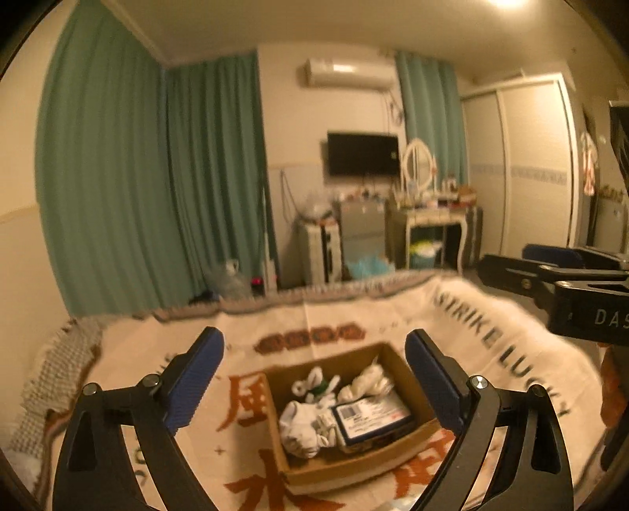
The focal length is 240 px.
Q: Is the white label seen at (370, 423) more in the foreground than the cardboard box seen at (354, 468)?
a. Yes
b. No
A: b.
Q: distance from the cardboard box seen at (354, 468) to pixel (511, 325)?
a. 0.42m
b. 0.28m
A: a.
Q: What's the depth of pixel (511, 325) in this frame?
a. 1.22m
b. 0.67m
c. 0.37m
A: c.
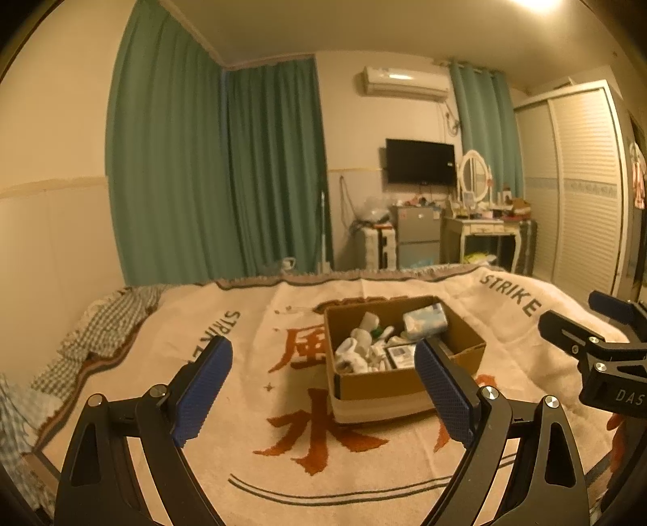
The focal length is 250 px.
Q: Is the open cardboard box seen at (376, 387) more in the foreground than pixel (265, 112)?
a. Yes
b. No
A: a.
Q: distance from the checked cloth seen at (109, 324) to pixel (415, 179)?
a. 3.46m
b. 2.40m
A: b.
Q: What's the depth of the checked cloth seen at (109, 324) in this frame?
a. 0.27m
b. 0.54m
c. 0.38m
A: b.
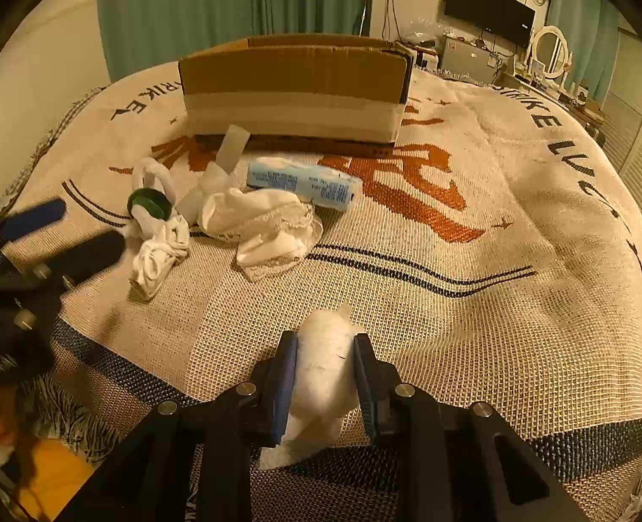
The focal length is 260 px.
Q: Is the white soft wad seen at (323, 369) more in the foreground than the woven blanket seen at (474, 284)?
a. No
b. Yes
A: b.
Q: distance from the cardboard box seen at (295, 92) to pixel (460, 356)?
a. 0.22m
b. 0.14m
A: a.
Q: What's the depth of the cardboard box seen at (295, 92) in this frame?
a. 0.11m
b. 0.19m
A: b.
